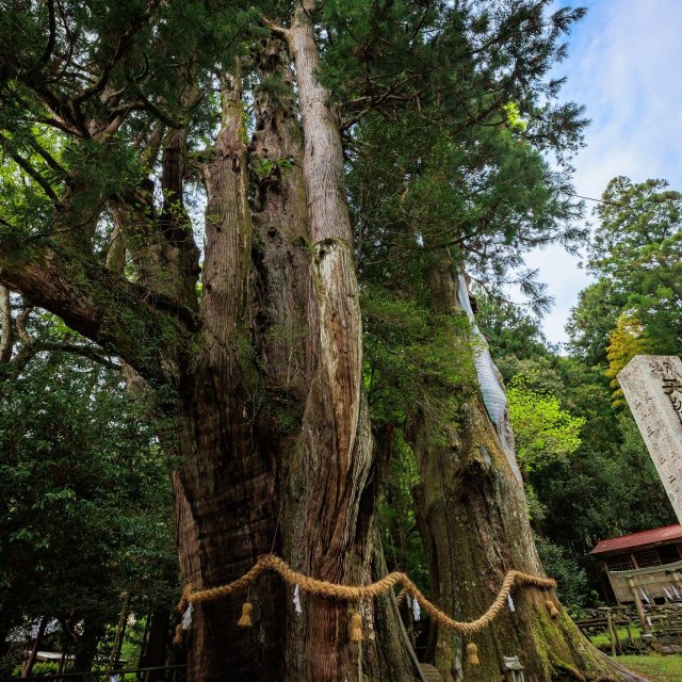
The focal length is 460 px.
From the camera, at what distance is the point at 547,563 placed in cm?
1297

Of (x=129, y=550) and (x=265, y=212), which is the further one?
(x=265, y=212)

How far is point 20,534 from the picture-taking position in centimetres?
284

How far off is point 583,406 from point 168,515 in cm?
1929

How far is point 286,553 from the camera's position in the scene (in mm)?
3104

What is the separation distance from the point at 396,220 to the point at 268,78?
310 cm

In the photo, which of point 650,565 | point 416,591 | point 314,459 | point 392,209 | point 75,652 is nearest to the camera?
point 314,459

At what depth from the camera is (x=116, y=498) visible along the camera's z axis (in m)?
3.49

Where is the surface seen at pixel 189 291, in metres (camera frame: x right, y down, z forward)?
(-1.56, -0.51, 4.77)

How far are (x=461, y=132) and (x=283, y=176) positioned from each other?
7.80ft

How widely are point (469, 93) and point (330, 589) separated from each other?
5037 mm

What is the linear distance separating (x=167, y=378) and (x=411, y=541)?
7968mm

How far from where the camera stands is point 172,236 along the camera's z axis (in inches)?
198

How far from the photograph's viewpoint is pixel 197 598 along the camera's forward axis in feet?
9.85

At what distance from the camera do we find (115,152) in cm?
330

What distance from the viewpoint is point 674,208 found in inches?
718

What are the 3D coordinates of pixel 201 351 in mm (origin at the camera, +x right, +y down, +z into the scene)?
(-1010, 73, 3367)

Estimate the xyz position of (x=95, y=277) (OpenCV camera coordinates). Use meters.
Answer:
(-1.71, -0.44, 3.24)

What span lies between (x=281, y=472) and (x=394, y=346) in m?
1.73

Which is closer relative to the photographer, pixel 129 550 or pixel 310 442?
pixel 310 442

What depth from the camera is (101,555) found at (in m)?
3.68

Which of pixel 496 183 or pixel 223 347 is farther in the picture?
pixel 496 183

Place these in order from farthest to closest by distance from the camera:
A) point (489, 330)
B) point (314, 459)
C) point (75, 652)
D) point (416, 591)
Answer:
point (489, 330), point (75, 652), point (416, 591), point (314, 459)
